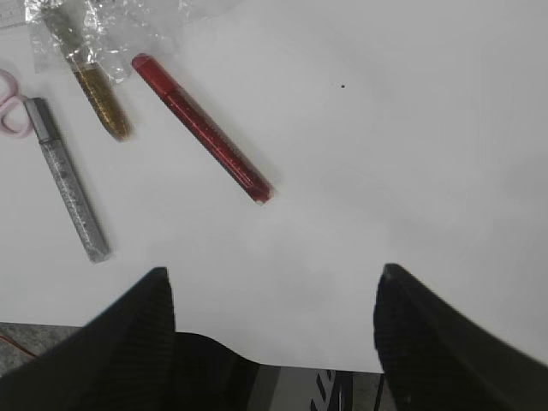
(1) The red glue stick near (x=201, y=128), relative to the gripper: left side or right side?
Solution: left
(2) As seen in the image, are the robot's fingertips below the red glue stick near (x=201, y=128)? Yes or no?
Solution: yes
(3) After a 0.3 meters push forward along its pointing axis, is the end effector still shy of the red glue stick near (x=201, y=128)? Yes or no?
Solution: no
